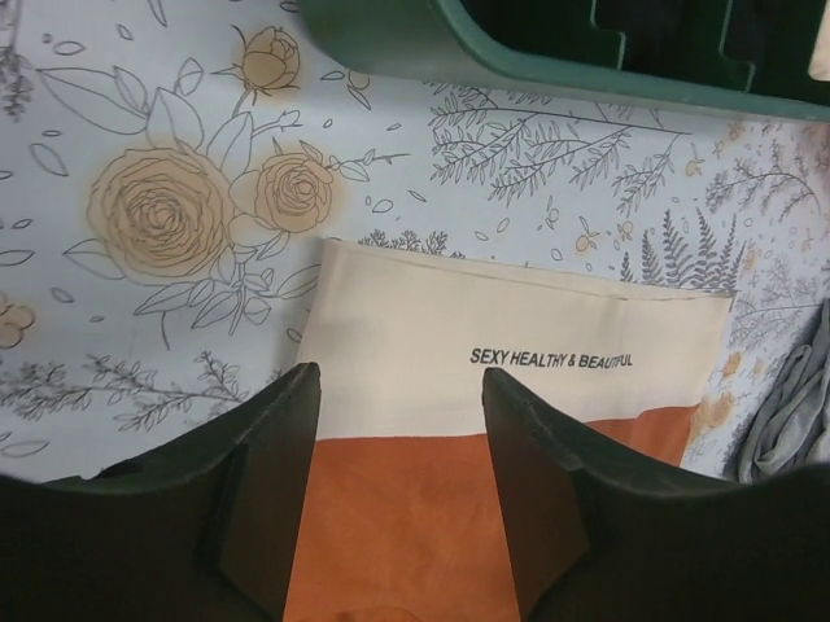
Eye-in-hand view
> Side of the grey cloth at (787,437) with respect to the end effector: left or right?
right
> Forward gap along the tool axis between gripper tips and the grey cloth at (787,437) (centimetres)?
10.0
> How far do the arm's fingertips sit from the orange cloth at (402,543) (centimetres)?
12.6
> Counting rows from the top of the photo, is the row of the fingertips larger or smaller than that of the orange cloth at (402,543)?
smaller
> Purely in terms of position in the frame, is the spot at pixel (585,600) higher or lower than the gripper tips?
lower
